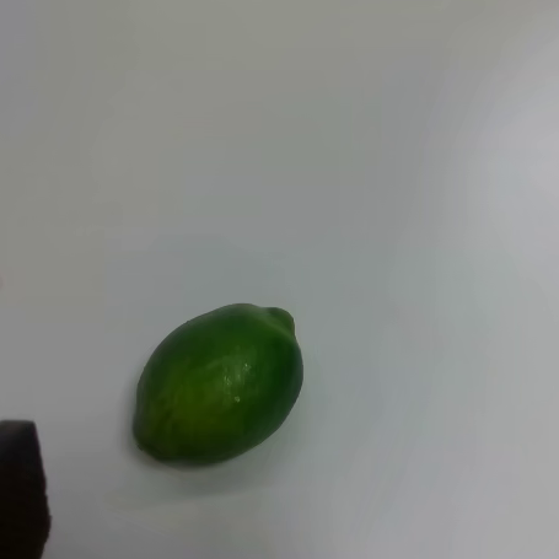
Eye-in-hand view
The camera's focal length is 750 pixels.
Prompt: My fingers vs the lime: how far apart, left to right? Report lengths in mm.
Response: left by 51

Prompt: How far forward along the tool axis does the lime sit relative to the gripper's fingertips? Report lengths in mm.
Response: 195

